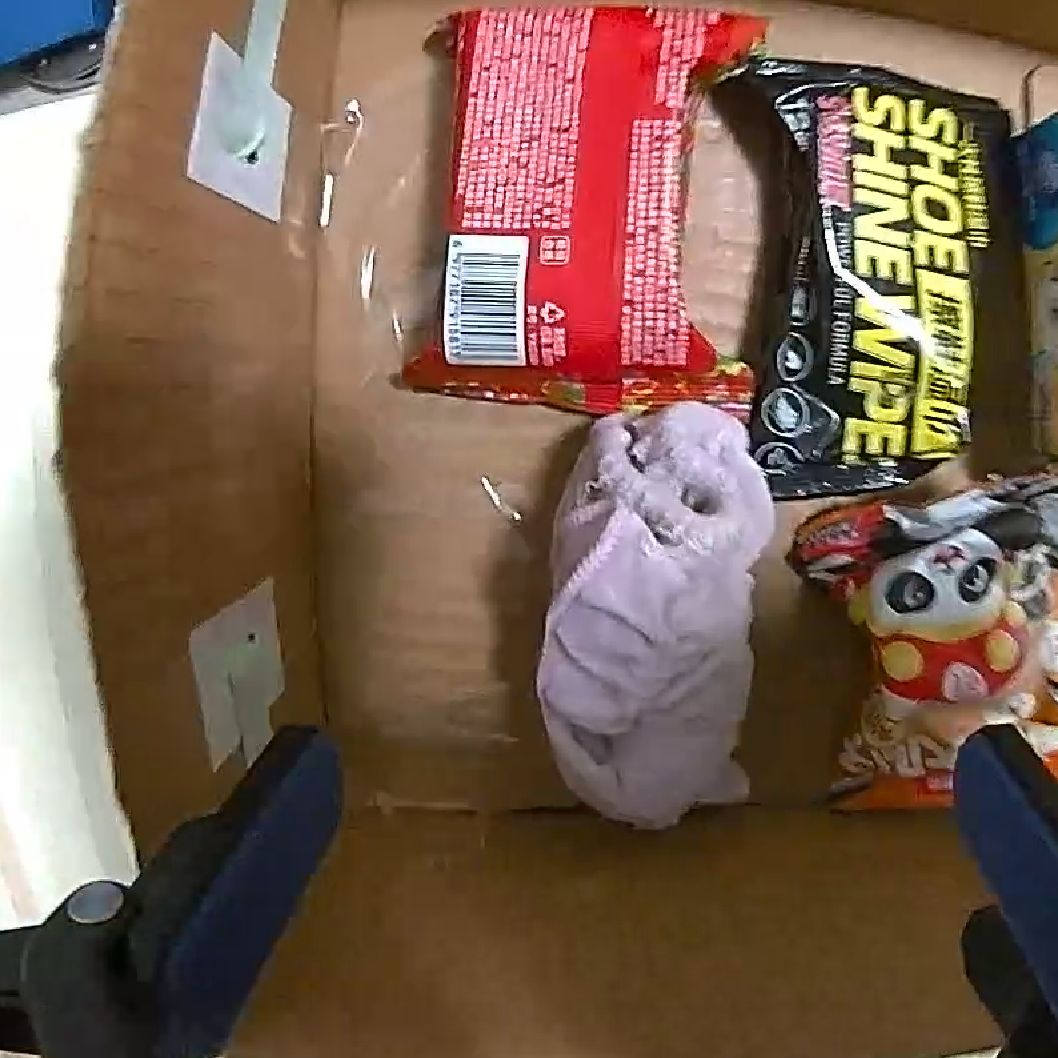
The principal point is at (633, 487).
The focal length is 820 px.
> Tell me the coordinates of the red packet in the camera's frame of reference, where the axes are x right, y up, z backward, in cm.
(-1.1, 6.2, -16.7)
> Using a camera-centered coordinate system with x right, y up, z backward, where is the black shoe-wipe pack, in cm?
(6.0, 5.2, -18.8)
